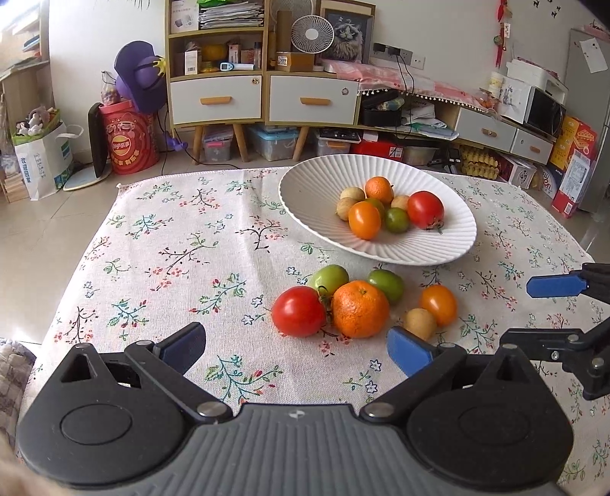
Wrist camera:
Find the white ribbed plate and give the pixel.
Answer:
[313, 190]
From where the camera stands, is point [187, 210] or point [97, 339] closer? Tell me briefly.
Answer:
Point [97, 339] is in front.
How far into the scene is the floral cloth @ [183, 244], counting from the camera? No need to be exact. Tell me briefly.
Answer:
Looks like 26 cm.
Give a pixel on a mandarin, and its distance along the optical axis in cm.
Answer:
[360, 309], 18 cm
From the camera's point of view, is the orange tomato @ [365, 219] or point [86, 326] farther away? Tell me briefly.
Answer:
the orange tomato @ [365, 219]
